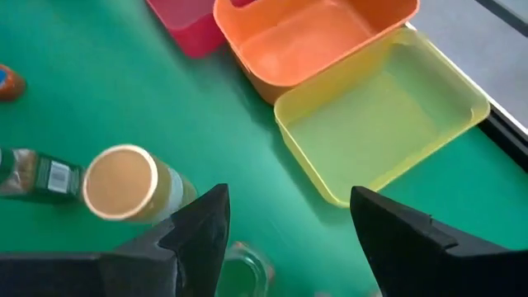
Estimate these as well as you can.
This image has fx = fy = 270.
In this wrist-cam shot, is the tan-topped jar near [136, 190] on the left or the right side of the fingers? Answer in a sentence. Aligning the TCP with the tan-topped jar near [136, 190] requires a shift to the left.
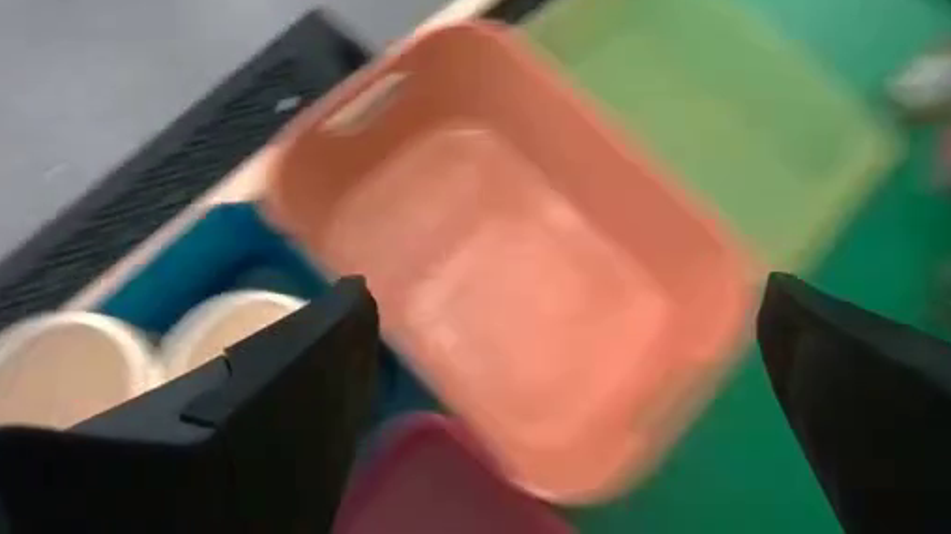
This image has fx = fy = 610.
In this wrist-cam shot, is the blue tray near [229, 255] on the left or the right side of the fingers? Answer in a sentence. Aligning the TCP with the blue tray near [229, 255] requires a shift to the left.
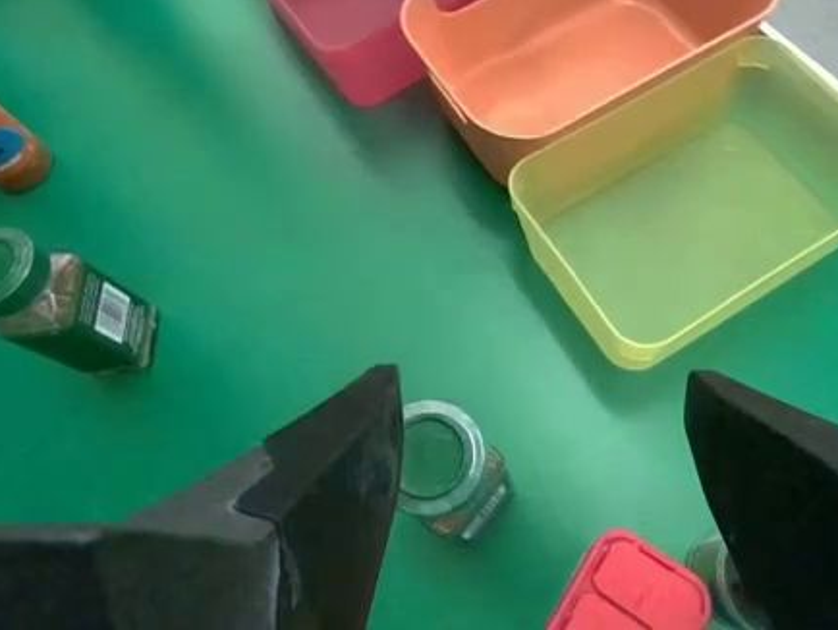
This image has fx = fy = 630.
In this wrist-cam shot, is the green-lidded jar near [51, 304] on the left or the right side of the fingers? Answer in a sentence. Aligning the TCP with the green-lidded jar near [51, 304] requires a shift to the left.
